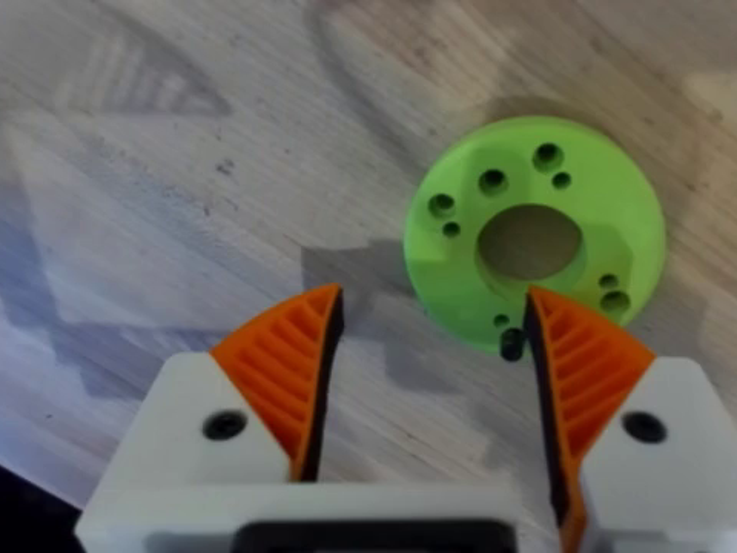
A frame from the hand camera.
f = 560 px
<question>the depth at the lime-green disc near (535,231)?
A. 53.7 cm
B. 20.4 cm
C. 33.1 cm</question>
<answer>B</answer>
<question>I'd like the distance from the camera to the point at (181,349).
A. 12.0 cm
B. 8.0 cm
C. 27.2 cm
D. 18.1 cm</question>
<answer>C</answer>
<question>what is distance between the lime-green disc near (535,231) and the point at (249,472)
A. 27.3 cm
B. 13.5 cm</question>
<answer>B</answer>
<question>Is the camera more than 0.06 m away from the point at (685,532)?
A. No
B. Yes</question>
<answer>B</answer>
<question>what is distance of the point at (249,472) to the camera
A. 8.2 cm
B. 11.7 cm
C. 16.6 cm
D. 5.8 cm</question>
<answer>B</answer>
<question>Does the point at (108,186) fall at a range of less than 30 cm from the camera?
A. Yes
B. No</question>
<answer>A</answer>
